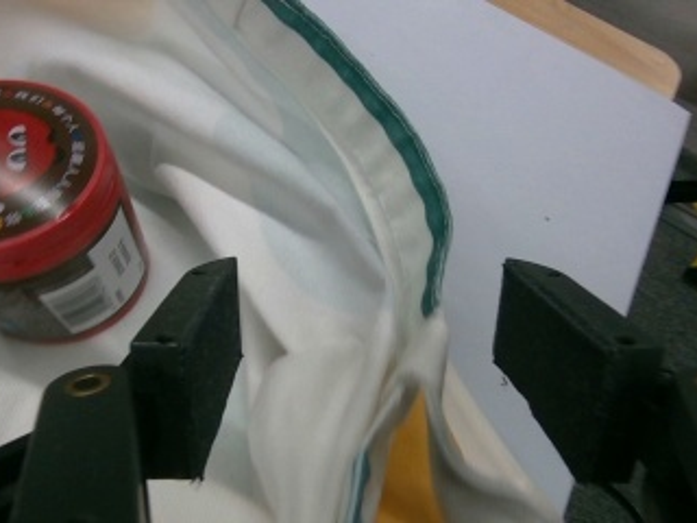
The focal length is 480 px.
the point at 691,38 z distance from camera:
1.526 metres
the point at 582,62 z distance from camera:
0.333 metres
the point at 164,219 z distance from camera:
0.212 metres
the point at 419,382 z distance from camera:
0.130 metres
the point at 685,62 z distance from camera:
1.457 metres
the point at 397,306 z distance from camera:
0.159 metres
